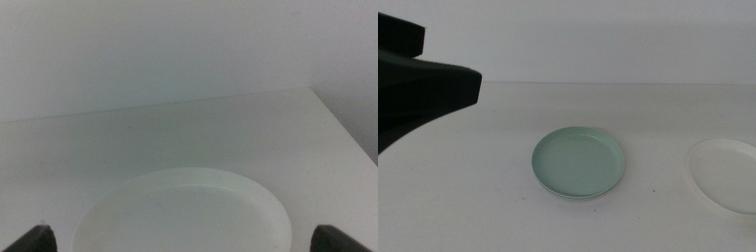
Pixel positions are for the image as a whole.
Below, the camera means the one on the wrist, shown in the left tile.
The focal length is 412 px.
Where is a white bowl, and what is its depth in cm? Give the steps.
Location: (184, 234)
Edge pixels: (74, 239), (291, 239)
Size in pixels = 291 - 74 = 217 px
Real size: about 18.2 cm
Distance from the camera = focal length * real size / size in pixels = 412 * 18.2 / 217 = 34.6 cm
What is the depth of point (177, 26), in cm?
58.8
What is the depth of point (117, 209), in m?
0.405
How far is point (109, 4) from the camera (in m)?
0.572
